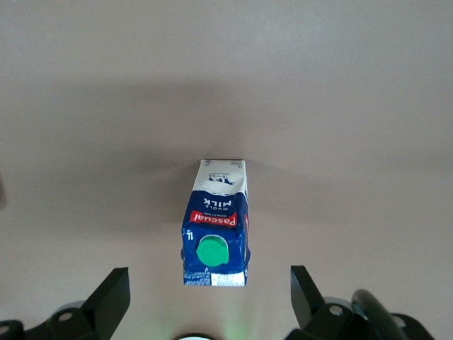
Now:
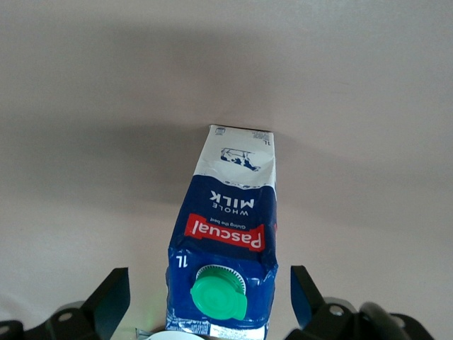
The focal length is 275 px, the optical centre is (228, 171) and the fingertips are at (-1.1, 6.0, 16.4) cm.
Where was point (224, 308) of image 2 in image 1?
[216, 258]
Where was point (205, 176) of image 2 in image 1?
[199, 191]
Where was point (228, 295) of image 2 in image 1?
[218, 249]
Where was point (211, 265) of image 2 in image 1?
[207, 236]
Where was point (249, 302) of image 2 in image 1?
[230, 253]
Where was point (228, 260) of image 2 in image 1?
[216, 231]
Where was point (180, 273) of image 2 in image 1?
[190, 243]
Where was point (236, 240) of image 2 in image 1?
[221, 222]
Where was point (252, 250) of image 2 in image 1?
[230, 226]
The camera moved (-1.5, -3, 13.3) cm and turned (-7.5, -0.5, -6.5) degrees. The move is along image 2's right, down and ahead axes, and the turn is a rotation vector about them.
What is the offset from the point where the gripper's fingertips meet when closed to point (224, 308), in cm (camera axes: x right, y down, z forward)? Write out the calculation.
Match in image 1: (216, 258)
Lens distortion: small
Without the rotation = (216, 258) rotated by (7.5, 0.5, 6.5) degrees = (211, 218)
Shift in y = 218 - 308 = -90 px
Pixels from centre = 218 - 171 = 47 px
Depth = (focal length * move down - pixels from centre * move ahead) / shift = (275 * (-3) - 47 * 13.3) / (-90) = (-825 - 625.1) / (-90) = -1450.1 / (-90) = 16.1 cm
Right of the camera = (x - centre x) * depth / focal length = (224 - 228) * 16.1 / 275 = -0.2 cm
Down from the camera = (y - centre y) * depth / focal length = (308 - 171) * 16.1 / 275 = 8.0 cm
Offset = (right, down, depth) - fingertips = (-0.2, 8.0, 16.1) - (-1.1, 6.0, 16.4) = (0.9, 2.0, -0.3) cm
Between the fingers? no
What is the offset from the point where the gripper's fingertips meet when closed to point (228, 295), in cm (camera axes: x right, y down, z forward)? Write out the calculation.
Match in image 1: (218, 249)
Lens distortion: small
Without the rotation = (218, 249) rotated by (7.5, 0.5, 6.5) degrees = (214, 210)
Shift in y = 210 - 295 = -85 px
Pixels from centre = 210 - 171 = 39 px
Depth = (focal length * move down - pixels from centre * move ahead) / shift = (275 * (-3) - 39 * 13.3) / (-85) = (-825 - 518.7) / (-85) = -1343.7 / (-85) = 15.8 cm
Right of the camera = (x - centre x) * depth / focal length = (228 - 228) * 15.8 / 275 = 0.0 cm
Down from the camera = (y - centre y) * depth / focal length = (295 - 171) * 15.8 / 275 = 7.1 cm
Offset = (right, down, depth) - fingertips = (0.0, 7.1, 15.8) - (-1.1, 6.0, 16.4) = (1.1, 1.1, -0.6) cm
Between the fingers? maybe
